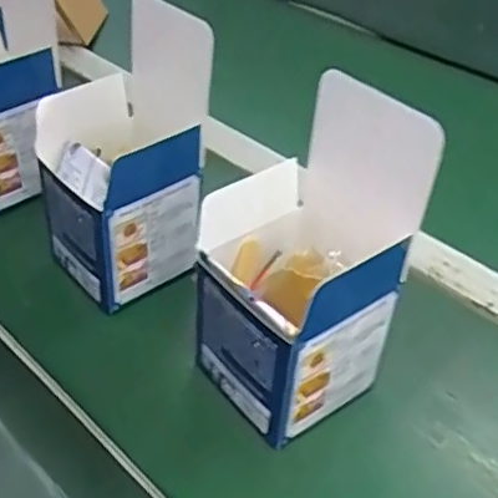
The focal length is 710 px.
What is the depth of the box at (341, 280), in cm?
40.0
